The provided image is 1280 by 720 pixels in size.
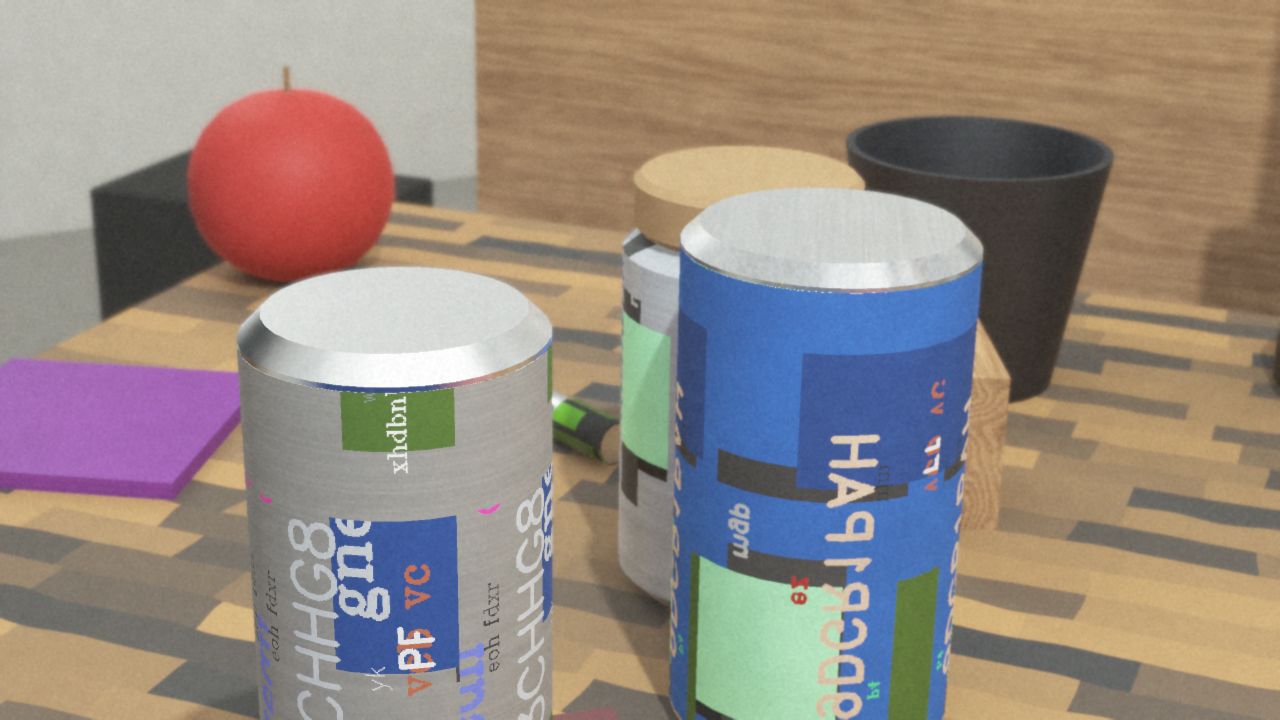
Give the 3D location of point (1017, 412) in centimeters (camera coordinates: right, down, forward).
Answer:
(12.7, 1.8, 63.7)

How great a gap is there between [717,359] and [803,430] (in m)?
0.024

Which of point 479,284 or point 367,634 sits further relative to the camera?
point 479,284

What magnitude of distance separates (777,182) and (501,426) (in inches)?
7.21

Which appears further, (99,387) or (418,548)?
(99,387)

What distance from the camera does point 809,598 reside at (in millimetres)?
408

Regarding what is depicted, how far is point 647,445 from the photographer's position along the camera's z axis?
48.5cm

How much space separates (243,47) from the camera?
3.858m

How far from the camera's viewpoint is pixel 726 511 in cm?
41.0

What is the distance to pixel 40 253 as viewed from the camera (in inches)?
143.38

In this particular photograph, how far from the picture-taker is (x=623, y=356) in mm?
491

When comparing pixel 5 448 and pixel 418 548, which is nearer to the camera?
pixel 418 548

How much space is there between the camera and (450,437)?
0.988 ft

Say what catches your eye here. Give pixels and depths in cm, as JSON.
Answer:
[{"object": "tile", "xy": [111, 426], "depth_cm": 59.8}]

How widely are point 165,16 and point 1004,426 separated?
345.3cm

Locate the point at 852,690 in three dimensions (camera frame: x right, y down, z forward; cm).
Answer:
(4.7, 7.3, 41.7)

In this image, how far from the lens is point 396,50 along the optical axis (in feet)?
13.240

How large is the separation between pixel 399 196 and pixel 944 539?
2115 mm
